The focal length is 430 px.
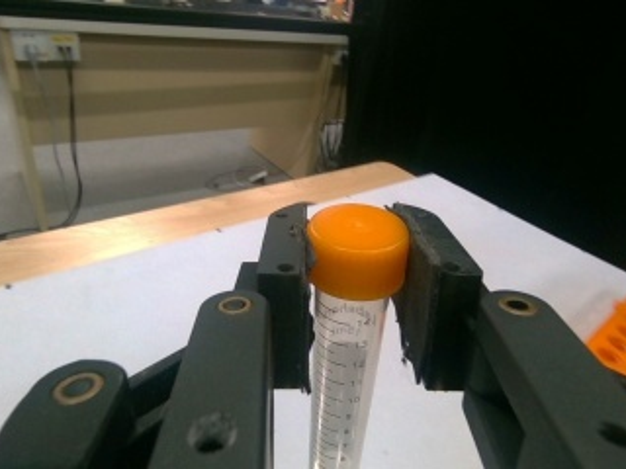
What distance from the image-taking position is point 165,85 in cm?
150.3

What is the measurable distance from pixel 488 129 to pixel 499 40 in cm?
24.6

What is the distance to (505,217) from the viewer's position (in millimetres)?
602

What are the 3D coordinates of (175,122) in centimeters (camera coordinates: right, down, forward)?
(-52.3, -42.6, 159.8)

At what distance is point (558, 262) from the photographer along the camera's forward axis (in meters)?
0.518

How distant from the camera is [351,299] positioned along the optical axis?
0.292 feet

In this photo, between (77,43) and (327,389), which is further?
(77,43)

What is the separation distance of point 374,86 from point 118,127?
911 millimetres

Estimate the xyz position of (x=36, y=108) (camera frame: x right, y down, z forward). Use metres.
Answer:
(-0.870, -0.396, 1.310)

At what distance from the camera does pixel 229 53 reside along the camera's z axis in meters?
1.582

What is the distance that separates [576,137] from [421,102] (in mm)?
545

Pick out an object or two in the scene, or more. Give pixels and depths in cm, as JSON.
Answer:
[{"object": "orange cap", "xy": [358, 251], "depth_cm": 7.8}]

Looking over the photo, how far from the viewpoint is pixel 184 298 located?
0.373 meters

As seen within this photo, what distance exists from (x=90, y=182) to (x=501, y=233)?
5.756 ft

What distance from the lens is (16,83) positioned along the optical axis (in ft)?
4.112

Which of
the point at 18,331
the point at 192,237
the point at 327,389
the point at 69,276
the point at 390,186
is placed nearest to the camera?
the point at 327,389

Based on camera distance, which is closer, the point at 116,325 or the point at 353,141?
the point at 116,325

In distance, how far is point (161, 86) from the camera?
149.7 centimetres
